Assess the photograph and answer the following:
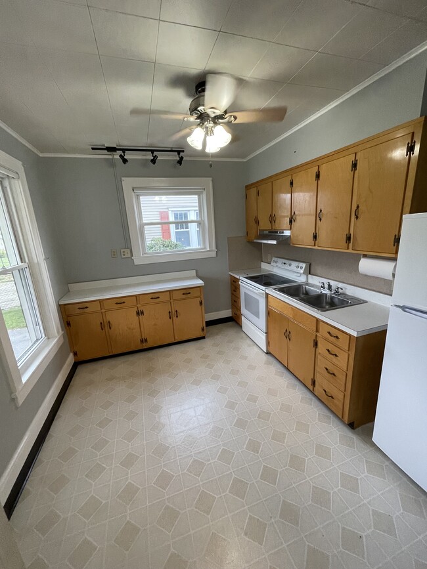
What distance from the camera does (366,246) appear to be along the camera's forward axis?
171cm

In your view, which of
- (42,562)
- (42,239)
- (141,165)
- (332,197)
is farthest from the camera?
(141,165)

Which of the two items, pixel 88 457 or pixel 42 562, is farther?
pixel 88 457

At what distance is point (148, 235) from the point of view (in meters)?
3.29

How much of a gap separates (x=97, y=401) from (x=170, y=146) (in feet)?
9.62

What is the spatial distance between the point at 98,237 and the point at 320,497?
11.0ft

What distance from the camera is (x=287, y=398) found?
2119 millimetres

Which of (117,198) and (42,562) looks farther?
(117,198)

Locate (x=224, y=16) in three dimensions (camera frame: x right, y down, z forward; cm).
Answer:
(5, -125, 105)

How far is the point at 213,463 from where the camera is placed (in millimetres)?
1573

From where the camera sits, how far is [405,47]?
51.6 inches

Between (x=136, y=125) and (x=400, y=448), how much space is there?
320cm

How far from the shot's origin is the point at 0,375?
1477 mm

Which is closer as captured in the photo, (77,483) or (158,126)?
(77,483)

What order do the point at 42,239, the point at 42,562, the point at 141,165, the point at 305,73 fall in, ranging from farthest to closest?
the point at 141,165 → the point at 42,239 → the point at 305,73 → the point at 42,562

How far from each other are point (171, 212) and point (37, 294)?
1.93m

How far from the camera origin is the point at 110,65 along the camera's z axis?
1312mm

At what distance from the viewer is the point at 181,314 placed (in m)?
3.12

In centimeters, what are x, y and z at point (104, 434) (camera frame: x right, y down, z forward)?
(-89, 123, 186)

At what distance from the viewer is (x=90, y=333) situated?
2.81 m

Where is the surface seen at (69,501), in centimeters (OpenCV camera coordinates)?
(-88, 133, 139)

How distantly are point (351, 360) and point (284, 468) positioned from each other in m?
0.86

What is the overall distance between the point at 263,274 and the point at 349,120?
1963 millimetres
